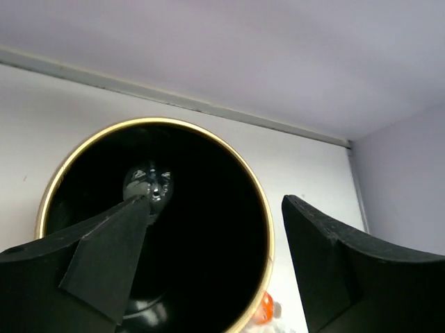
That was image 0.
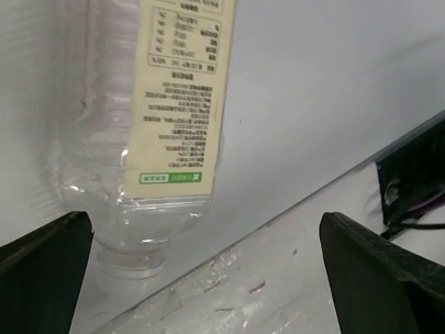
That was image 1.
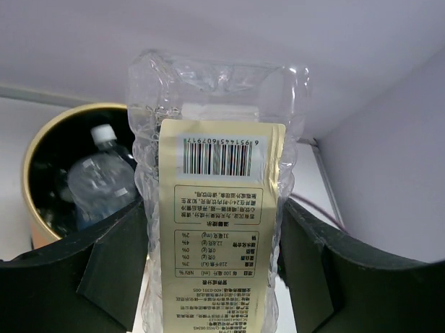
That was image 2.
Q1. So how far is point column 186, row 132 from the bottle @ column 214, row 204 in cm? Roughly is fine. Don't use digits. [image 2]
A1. three centimetres

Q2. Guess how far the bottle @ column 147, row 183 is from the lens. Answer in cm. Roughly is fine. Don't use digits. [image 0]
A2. thirty-three centimetres

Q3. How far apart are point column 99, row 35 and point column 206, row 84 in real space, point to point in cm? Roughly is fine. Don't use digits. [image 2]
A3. fifty-three centimetres

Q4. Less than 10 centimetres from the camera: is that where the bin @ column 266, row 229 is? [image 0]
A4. no

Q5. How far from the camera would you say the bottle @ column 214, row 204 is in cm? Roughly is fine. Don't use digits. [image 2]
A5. twelve centimetres

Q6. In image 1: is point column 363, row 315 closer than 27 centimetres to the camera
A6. yes

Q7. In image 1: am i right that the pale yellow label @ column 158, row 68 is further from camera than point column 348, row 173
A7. no

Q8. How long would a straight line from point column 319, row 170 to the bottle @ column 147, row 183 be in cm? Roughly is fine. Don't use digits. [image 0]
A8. sixty centimetres

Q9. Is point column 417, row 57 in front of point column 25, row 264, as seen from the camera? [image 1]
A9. no

